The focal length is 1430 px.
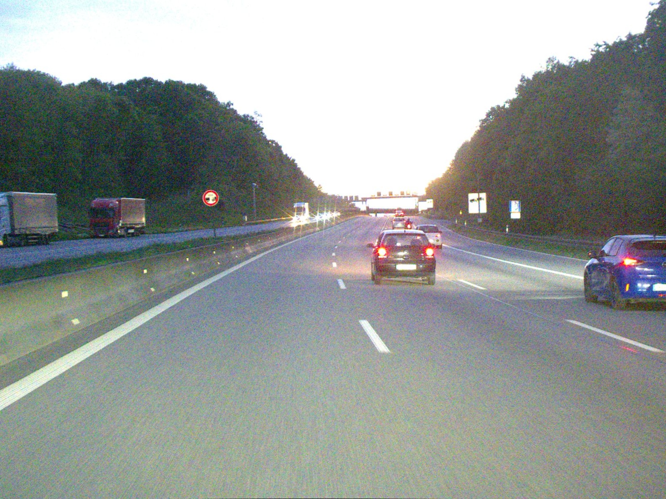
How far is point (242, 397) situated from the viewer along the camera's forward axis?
12.9 meters

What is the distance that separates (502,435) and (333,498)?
2.79 m

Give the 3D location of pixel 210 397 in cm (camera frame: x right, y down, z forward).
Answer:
(-111, 133, 1291)

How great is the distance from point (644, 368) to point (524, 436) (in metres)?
5.68

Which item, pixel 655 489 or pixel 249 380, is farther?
pixel 249 380

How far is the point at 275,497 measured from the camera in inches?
322

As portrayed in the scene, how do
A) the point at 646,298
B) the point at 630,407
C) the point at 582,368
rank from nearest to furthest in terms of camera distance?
the point at 630,407 < the point at 582,368 < the point at 646,298

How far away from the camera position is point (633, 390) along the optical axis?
1374 cm

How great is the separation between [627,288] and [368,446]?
700 inches

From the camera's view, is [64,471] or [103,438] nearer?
[64,471]

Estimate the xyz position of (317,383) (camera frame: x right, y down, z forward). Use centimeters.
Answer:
(-15, 132, 1413)

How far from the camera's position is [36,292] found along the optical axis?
57.8 feet

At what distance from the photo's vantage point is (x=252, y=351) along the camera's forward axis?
57.9ft

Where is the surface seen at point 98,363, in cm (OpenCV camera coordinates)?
(-261, 126, 1584)

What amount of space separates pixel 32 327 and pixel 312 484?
922 centimetres

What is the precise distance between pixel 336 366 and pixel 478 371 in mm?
1587

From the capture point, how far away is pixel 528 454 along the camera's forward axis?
976 centimetres

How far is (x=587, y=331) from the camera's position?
2146 cm

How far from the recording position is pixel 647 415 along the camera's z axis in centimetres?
1193

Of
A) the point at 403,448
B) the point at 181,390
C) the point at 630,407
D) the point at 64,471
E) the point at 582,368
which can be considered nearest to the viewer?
the point at 64,471

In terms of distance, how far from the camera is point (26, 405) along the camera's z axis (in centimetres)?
1213

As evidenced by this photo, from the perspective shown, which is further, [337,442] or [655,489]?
[337,442]

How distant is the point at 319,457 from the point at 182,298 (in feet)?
67.1
